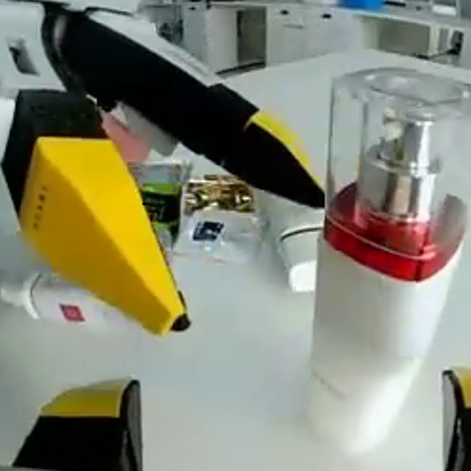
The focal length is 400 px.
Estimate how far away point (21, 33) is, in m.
0.10
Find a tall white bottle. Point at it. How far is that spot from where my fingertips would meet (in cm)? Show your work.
Where the fingertips would meet: pixel (325, 366), depth ~ 12.8 cm
Tall white bottle: pixel (394, 223), depth ~ 10.4 cm
Forward = object depth - fingertip depth = 10.4 - 12.8 = -2.4 cm
Right of the fingertips ~ 1.6 cm
Down from the fingertips ~ -5.0 cm
Straight-line distance = sqrt(forward**2 + right**2 + down**2) = sqrt((-2.4)**2 + 1.6**2 + (-5.0)**2) = 5.8 cm
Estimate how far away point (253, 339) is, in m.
0.23
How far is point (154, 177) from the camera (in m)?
0.39
